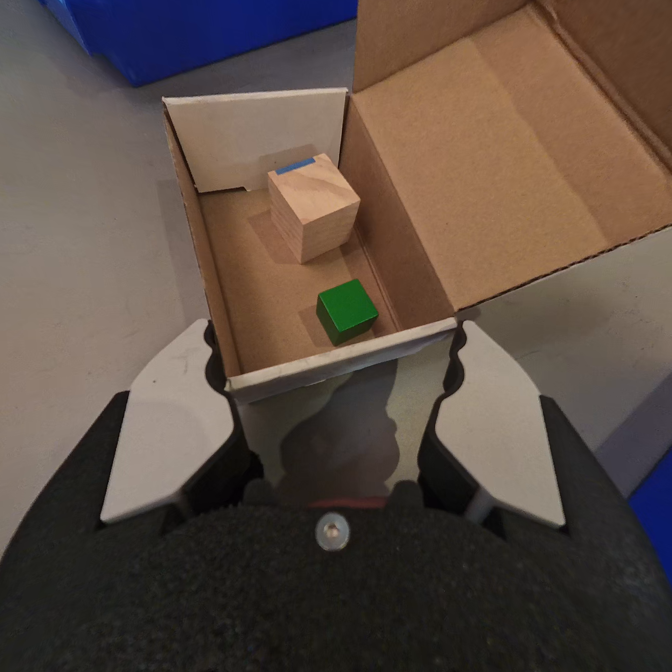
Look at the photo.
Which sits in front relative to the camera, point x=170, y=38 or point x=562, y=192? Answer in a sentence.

Comparing how far point x=170, y=38 and point x=562, y=192 are from the camera, the nearer is point x=562, y=192.

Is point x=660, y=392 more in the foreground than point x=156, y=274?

No

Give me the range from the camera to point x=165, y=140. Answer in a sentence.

The estimated depth of point x=165, y=140 from the camera is 20.3 centimeters.

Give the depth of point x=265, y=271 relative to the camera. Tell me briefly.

The camera's distance to point x=265, y=271 comes out to 18.0 centimeters.

